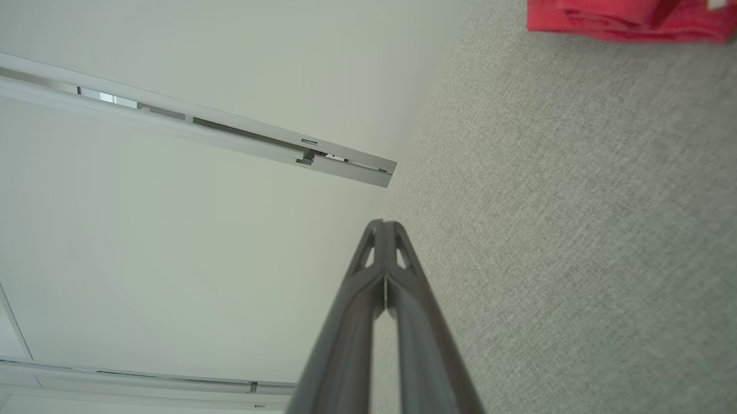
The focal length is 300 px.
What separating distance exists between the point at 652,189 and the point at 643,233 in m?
0.018

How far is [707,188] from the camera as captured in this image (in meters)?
0.100

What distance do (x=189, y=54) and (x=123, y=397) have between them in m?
0.812

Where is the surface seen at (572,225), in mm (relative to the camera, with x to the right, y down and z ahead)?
(101, 9, 147)

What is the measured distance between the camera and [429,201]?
0.966 ft

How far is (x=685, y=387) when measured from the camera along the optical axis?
96 millimetres

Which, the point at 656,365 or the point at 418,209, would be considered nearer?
the point at 656,365

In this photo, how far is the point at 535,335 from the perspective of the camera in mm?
155

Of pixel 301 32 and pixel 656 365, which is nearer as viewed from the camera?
pixel 656 365

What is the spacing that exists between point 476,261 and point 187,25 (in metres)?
0.521

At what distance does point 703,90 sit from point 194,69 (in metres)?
0.569

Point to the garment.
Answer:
(626, 12)

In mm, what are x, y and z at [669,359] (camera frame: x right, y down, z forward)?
(108, 55, 102)

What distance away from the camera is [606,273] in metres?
0.128

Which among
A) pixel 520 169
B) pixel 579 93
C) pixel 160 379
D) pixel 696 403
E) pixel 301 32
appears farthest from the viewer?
pixel 160 379

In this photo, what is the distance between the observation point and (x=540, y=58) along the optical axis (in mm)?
190

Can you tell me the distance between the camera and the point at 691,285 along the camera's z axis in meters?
0.100

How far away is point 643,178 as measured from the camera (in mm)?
121
